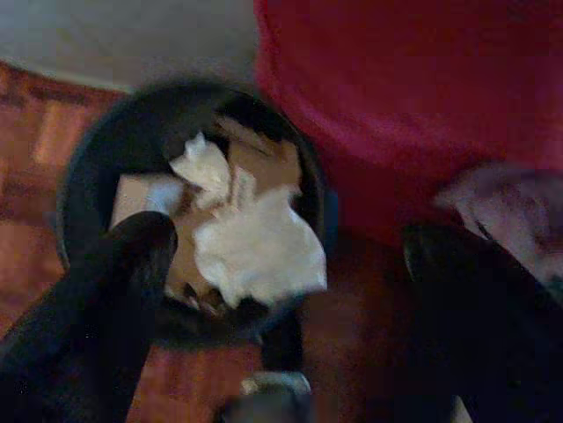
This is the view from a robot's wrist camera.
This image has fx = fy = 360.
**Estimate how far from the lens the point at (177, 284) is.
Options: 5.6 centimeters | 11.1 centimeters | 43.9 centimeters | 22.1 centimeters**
43.9 centimeters

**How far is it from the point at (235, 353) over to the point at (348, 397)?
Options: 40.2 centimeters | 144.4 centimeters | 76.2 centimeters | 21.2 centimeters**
21.2 centimeters

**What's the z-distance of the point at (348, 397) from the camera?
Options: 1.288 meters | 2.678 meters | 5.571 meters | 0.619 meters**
0.619 meters

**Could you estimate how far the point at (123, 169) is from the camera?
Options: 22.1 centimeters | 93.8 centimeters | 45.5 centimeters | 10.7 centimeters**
45.5 centimeters

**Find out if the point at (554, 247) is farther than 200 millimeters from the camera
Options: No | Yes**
Yes

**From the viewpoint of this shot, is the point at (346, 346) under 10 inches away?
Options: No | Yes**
No

